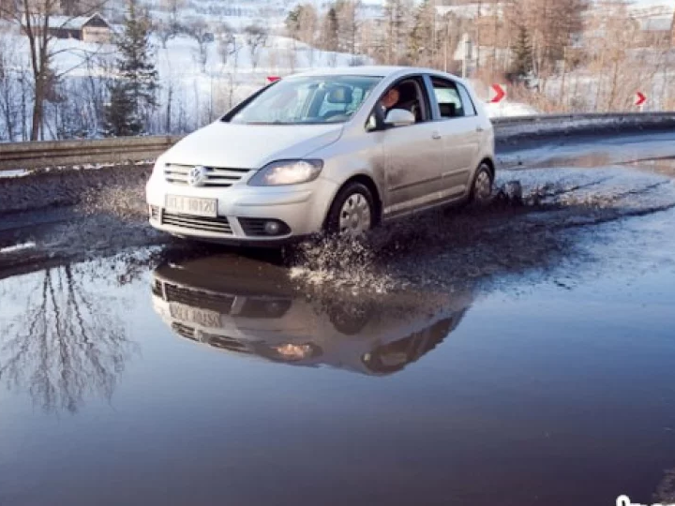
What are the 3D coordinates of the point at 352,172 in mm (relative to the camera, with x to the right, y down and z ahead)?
(128, -708, 6600)

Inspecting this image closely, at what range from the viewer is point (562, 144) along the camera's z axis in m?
18.0

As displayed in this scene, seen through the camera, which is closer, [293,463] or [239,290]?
[293,463]

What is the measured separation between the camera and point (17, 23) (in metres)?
20.2

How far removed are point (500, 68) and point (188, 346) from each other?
55.0 metres

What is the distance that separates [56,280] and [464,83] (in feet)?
17.1

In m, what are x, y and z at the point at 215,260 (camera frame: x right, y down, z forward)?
(-1.09, 0.06, 6.66)

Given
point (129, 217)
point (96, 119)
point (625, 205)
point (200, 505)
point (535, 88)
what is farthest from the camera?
point (535, 88)

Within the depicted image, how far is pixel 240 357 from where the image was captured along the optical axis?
14.7 ft

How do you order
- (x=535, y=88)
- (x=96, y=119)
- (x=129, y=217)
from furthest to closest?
1. (x=535, y=88)
2. (x=96, y=119)
3. (x=129, y=217)

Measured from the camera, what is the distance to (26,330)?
4.86 m

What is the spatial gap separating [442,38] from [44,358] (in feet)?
214

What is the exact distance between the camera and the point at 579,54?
4916 centimetres

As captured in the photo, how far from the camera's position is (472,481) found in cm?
312

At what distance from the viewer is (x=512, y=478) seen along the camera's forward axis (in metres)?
3.15

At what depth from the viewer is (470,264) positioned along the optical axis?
6.48m

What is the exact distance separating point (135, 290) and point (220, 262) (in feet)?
3.23

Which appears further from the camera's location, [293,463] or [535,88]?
[535,88]

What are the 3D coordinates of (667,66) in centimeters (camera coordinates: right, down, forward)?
(1895, -1073, 4308)

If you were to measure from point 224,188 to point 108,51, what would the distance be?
66.3ft

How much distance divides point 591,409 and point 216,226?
11.5 feet

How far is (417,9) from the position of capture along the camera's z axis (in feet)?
233

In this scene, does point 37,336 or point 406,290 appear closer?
point 37,336
